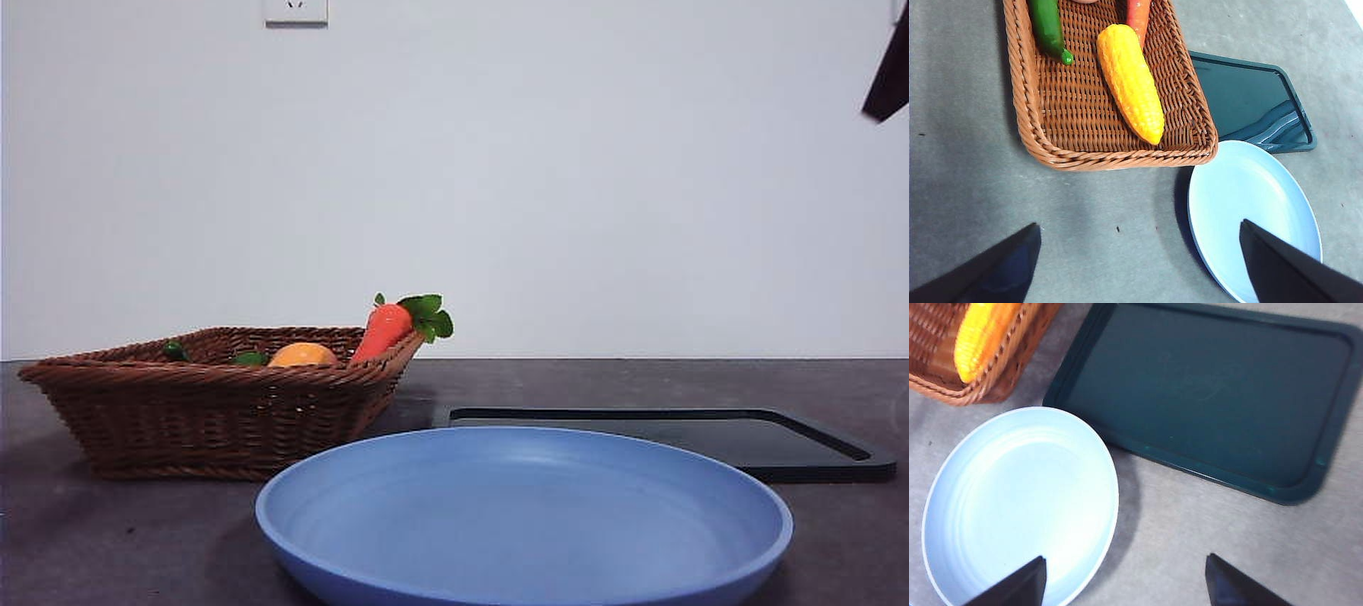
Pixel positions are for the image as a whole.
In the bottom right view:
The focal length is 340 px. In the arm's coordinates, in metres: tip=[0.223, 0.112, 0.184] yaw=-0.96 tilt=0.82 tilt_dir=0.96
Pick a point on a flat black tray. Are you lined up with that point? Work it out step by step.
Flat black tray: pixel (1211, 392)
Spot straight below the gripper: (1195, 596)
Gap right in the image ≈ 0.027 m
Gap up in the image ≈ 0.171 m
Image right, in the arm's axes = (cos(yaw), sin(yaw)) = (cos(-0.96), sin(-0.96)) = (0.574, -0.819)
Image up, in the arm's axes = (-sin(yaw), cos(yaw)) = (0.819, 0.574)
Move = gap right × image right + gap up × image up = 0.027 × (0.574, -0.819) + 0.171 × (0.819, 0.574) = (0.156, 0.076) m
New position = tip + move = (0.223, 0.112) + (0.156, 0.076) = (0.379, 0.188) m
Distance to move = √(0.156² + 0.076²) = 0.174 m
Lined up (within 0.02 m)? 0.174 ≥ 0.02, so no
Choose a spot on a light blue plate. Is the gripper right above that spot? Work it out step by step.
Light blue plate: pixel (1021, 502)
Spot straight below the gripper: (1195, 596)
Gap right in the image ≈ -0.160 m
Gap up in the image ≈ 0.087 m
Image right, in the arm's axes = (cos(yaw), sin(yaw)) = (cos(-0.96), sin(-0.96)) = (0.574, -0.819)
Image up, in the arm's axes = (-sin(yaw), cos(yaw)) = (0.819, 0.574)
Move = gap right × image right + gap up × image up = -0.160 × (0.574, -0.819) + 0.087 × (0.819, 0.574) = (-0.021, 0.181) m
New position = tip + move = (0.223, 0.112) + (-0.021, 0.181) = (0.202, 0.293) m
Distance to move = √((-0.021)² + 0.181²) = 0.182 m
Lined up (within 0.02 m)? 0.182 ≥ 0.02, so no
